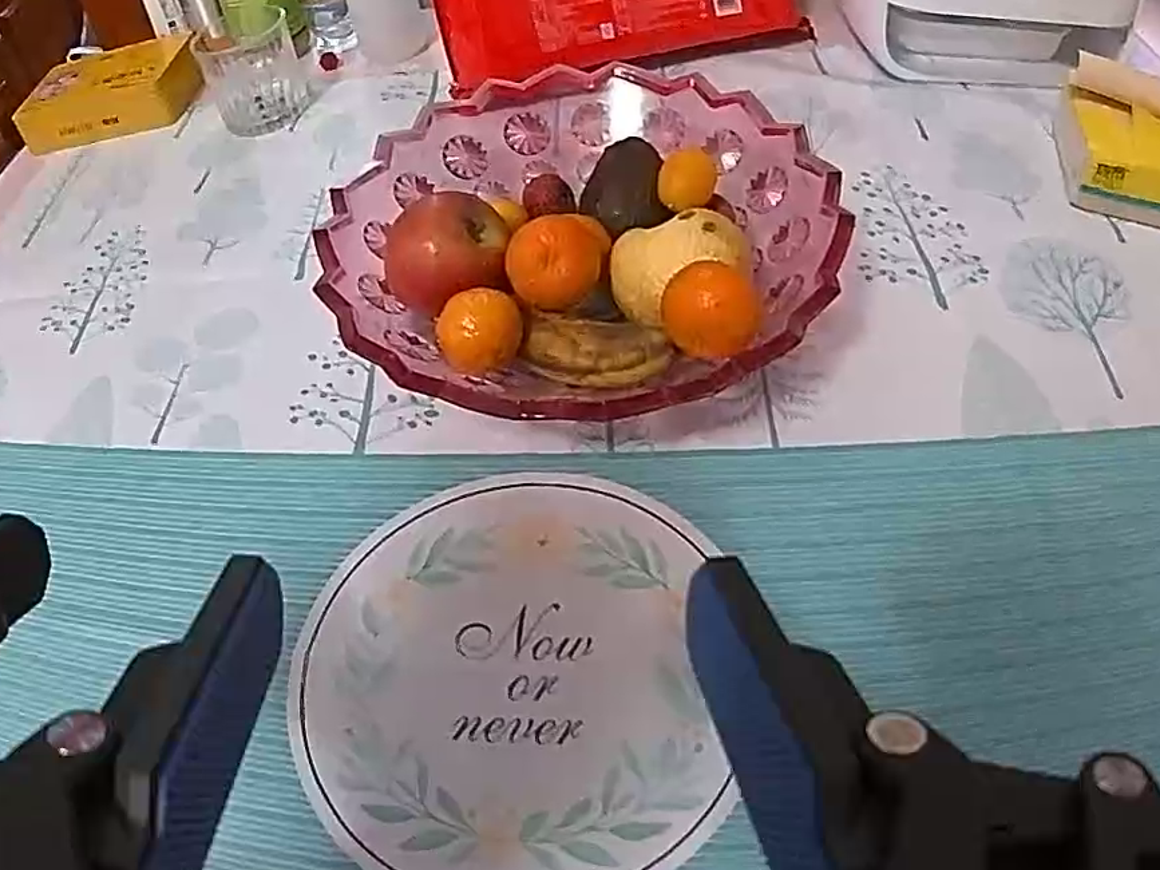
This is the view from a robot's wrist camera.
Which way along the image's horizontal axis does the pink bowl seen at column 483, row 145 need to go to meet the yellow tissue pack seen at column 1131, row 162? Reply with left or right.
right
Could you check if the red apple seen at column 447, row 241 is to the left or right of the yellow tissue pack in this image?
left
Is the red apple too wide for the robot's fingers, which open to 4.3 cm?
Yes.
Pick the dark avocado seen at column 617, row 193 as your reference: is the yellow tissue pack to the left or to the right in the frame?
right
